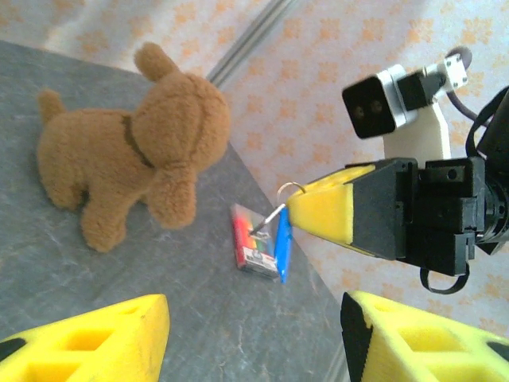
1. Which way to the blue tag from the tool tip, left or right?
right
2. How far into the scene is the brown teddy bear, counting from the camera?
approx. 34.2 cm
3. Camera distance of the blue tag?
approx. 17.9 cm
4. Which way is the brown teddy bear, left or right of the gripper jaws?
left
